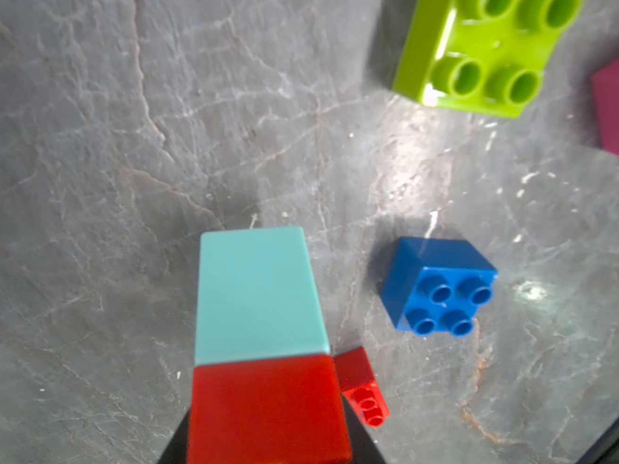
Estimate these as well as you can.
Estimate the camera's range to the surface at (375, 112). Roughly 0.109 m.
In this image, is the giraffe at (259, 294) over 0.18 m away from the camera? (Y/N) N.
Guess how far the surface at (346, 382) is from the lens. Roughly 0.158 m.
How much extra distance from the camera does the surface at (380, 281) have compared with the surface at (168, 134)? Roughly 0.050 m.
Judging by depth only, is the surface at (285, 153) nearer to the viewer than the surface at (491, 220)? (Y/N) Y.
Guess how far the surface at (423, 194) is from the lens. Roughly 0.129 m.
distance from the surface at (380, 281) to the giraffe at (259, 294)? Roughly 0.079 m.
